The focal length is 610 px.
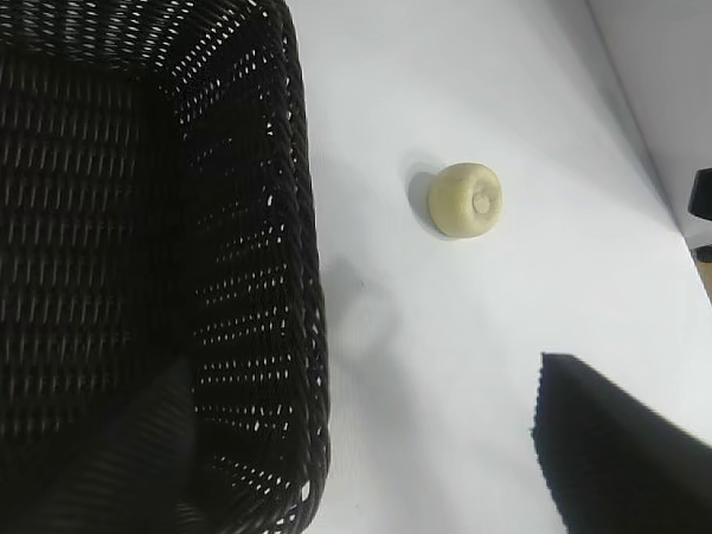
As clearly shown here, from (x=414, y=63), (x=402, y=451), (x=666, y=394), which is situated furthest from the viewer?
(x=666, y=394)

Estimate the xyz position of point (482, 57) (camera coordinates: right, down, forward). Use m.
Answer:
(0.137, -0.227, 0.655)

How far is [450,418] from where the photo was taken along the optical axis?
0.490m

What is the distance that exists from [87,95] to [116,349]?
15.9cm

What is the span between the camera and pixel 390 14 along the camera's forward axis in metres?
0.588

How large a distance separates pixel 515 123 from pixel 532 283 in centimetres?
18.2

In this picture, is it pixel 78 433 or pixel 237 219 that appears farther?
pixel 237 219

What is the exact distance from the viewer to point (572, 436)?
0.352 feet

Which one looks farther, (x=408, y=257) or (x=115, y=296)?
(x=408, y=257)

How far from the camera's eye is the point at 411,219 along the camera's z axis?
0.527 metres

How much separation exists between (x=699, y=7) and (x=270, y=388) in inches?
26.66

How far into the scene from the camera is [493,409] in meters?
0.519

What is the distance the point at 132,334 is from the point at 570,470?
286mm

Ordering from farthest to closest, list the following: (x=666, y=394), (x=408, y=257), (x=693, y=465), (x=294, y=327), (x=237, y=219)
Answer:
(x=666, y=394) → (x=408, y=257) → (x=237, y=219) → (x=294, y=327) → (x=693, y=465)

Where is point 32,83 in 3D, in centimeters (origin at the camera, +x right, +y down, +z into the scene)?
(-18.8, -10.7, 36.1)

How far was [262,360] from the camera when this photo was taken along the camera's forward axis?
1.080 feet

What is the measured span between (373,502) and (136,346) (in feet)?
0.653

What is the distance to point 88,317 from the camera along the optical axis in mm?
336

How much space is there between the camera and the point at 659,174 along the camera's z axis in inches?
31.84

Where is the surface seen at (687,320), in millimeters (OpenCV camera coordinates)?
(407, 65, 747)

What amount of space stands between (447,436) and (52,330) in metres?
0.296

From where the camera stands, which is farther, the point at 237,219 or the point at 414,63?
the point at 414,63

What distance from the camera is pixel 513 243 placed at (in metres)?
0.598
